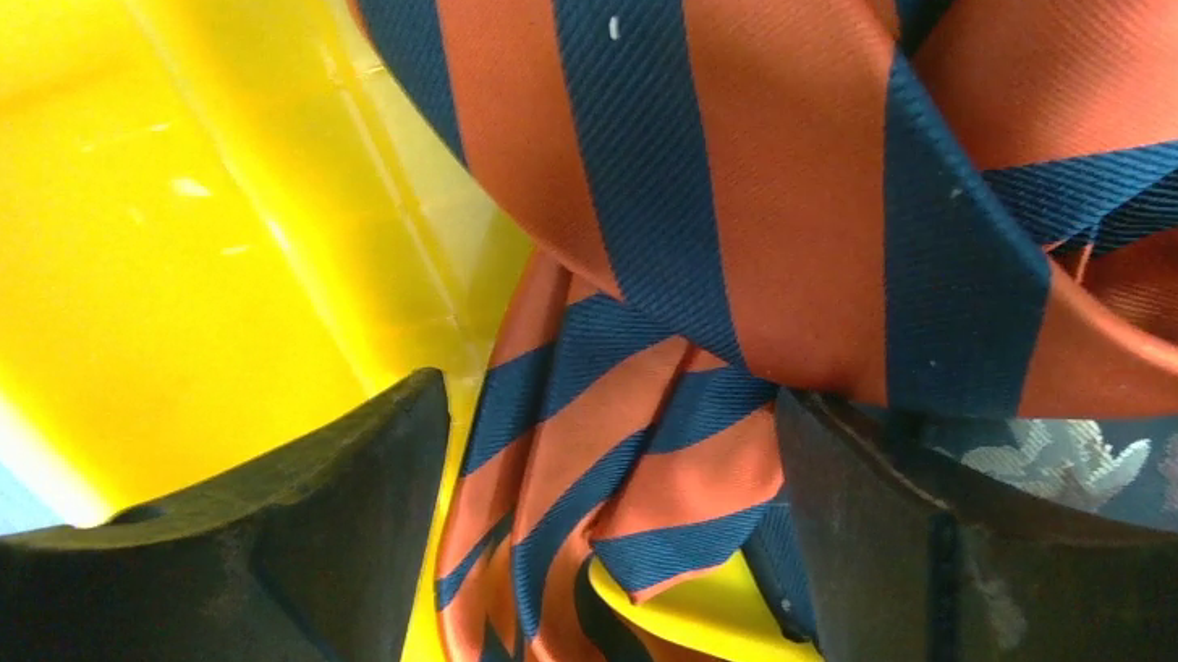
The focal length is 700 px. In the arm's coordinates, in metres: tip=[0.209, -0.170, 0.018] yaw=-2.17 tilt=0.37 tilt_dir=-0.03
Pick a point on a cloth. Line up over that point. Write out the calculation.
Cloth: pixel (894, 152)
Where the gripper would land: (611, 392)
Offset right in the picture ≈ 0.043 m
Offset up in the picture ≈ 0.062 m
Picture right, in the arm's axes = (cos(yaw), sin(yaw)) = (cos(-2.17), sin(-2.17)) = (-0.564, -0.826)
Picture up, in the arm's axes = (-sin(yaw), cos(yaw)) = (0.826, -0.564)
Move = offset right × picture right + offset up × picture up = 0.043 × (-0.564, -0.826) + 0.062 × (0.826, -0.564) = (0.027, -0.070) m
New position = tip + move = (0.209, -0.170) + (0.027, -0.070) = (0.236, -0.240) m
Distance to move = √(0.027² + (-0.070)²) = 0.075 m
Lined up already (within 0.02 m)? 0.075 ≥ 0.02, so no
